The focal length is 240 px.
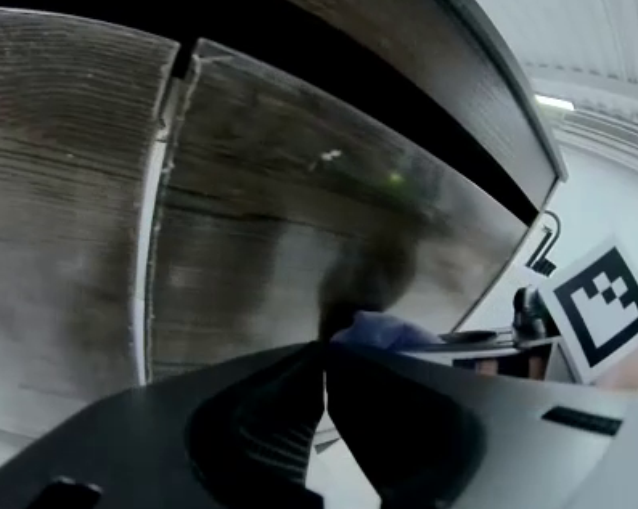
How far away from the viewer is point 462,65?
100 millimetres

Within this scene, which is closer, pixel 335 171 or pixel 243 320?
pixel 335 171

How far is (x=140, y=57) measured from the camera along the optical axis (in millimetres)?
59

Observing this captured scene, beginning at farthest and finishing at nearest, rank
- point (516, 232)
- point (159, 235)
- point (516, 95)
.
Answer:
1. point (516, 232)
2. point (516, 95)
3. point (159, 235)

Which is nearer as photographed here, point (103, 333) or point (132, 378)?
point (103, 333)

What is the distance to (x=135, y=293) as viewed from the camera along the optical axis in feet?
0.378

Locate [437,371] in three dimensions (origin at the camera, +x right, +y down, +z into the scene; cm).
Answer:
(3.7, 3.8, 7.0)

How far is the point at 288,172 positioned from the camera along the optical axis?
110 millimetres

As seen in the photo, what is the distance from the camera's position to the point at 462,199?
169 millimetres

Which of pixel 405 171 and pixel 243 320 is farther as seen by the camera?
pixel 243 320

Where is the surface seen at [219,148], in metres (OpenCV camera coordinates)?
(-0.042, -0.044, 0.092)

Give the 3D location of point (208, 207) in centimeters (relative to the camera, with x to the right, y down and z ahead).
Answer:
(-5.2, -2.1, 10.5)

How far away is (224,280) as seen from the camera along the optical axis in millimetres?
132

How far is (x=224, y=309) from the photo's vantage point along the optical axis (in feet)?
0.475

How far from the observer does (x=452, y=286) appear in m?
0.245

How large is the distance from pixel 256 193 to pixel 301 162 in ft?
0.085

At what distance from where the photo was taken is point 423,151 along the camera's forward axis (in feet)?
0.430

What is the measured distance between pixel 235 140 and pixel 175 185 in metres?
0.033

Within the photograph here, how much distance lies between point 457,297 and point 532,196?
0.145 meters

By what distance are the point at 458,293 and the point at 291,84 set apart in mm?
272

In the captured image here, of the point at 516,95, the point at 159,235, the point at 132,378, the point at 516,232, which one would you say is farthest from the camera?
the point at 516,232

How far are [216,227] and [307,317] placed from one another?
0.321 feet

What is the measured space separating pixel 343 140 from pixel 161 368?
0.199 metres
